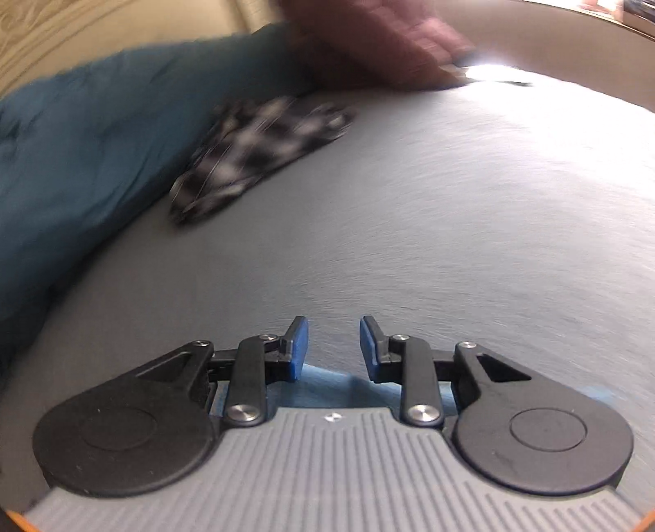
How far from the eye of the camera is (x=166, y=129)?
1.358ft

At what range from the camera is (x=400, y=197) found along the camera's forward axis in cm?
33.8

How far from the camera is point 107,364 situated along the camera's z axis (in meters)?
0.28

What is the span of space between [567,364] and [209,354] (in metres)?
0.24

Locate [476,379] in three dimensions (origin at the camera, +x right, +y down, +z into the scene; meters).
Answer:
(0.037, 0.031, 0.069)

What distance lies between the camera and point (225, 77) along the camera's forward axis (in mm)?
486

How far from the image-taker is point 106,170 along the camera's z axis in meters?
0.35

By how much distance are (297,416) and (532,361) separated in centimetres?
20.2

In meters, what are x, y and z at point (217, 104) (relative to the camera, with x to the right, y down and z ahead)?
(-0.209, -0.279, 0.472)

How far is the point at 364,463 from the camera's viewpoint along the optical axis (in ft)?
0.15

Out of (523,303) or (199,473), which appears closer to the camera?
(199,473)

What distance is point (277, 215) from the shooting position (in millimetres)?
370

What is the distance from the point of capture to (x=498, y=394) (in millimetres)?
61

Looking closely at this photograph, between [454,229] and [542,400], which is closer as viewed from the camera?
[542,400]

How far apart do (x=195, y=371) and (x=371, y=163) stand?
0.37m

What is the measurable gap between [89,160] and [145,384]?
1.525 ft

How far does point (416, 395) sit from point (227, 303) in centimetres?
26.3

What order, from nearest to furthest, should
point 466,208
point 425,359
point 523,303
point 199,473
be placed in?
point 199,473 → point 425,359 → point 523,303 → point 466,208

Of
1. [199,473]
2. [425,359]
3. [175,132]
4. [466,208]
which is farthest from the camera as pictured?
[175,132]

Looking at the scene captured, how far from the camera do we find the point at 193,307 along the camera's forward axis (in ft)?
1.00

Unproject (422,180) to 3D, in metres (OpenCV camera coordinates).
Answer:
(0.106, -0.095, 0.349)

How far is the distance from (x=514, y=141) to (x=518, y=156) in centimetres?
4.3
